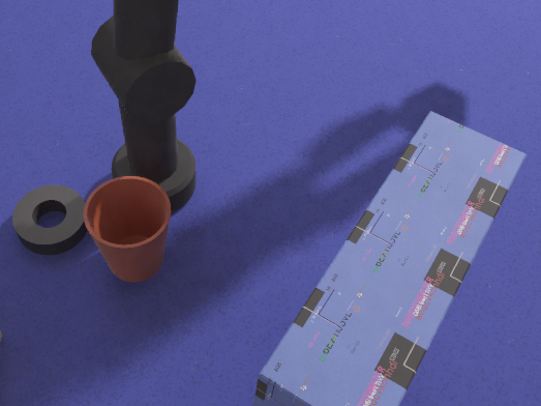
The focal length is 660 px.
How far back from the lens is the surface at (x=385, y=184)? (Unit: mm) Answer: Approximately 336 mm.
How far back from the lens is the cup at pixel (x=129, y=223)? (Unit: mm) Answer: Approximately 605 mm.
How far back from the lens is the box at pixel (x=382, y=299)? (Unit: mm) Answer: Approximately 298 mm.
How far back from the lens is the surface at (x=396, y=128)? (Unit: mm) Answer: Approximately 727 mm.
